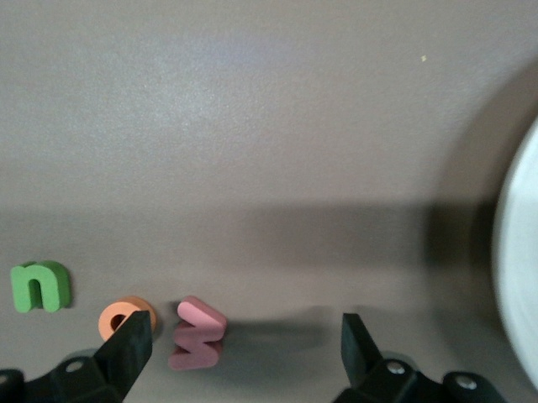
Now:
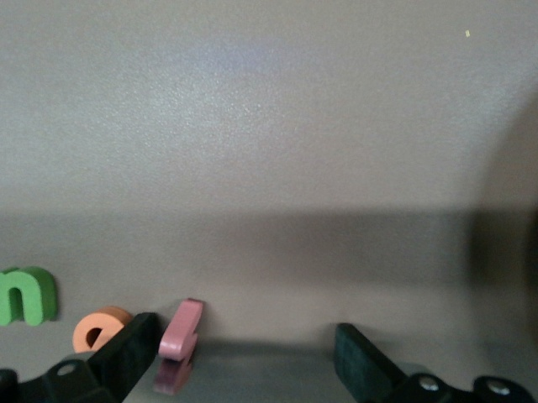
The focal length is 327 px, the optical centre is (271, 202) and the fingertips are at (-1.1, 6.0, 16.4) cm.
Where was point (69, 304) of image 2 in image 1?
[82, 293]
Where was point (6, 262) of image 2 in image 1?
[23, 256]
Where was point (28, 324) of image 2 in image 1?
[46, 311]
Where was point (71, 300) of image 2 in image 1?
[83, 290]
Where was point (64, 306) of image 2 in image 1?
[77, 295]
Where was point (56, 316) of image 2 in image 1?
[71, 303]
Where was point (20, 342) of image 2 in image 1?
[40, 328]
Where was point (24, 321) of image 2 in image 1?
[43, 309]
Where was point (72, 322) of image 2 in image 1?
[85, 309]
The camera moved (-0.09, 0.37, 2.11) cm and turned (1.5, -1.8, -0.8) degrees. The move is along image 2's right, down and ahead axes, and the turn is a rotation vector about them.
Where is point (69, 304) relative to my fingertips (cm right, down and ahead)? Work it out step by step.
Same point in image 1: (82, 293)
Lens distortion: small
Corrected for the turn = (82, 293) rotated by (-1.5, 1.8, 0.8) degrees = (93, 298)
Disparity in x = 93 - 69 = 24 px
Pixels from centre = 93 - 271 = -178 px
Depth = (focal length * move right - pixels from centre * move ahead) / disparity = (327 * (-0.09) - (-178) * 2.11) / 24 = (-29.43 - (-375.58)) / 24 = 346.15 / 24 = 14.4 cm
Right of the camera ≈ -9.0 cm
Down from the camera ≈ 4.6 cm
Offset = (right, down, depth) - fingertips = (-9.0, 4.6, 14.4) - (-1.1, 6.0, 16.4) = (-7.9, -1.4, -2.0) cm
Would closing now pinch that exact spot? no
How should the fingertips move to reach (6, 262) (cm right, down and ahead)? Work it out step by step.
Same point in image 1: (23, 256)
Lens distortion: small
Corrected for the turn = (23, 256) rotated by (-1.5, 1.8, 0.8) degrees = (37, 260)
Disparity in x = 37 - 6 = 31 px
Pixels from centre = 37 - 271 = -234 px
Depth = (focal length * move right - pixels from centre * move ahead) / disparity = (327 * (-0.09) - (-234) * 2.11) / 31 = (-29.43 - (-493.74)) / 31 = 464.31 / 31 = 15.0 cm
Right of the camera ≈ -12.3 cm
Down from the camera ≈ 2.8 cm
Offset = (right, down, depth) - fingertips = (-12.3, 2.8, 15.0) - (-1.1, 6.0, 16.4) = (-11.2, -3.2, -1.4) cm
Would closing now pinch that exact spot? no
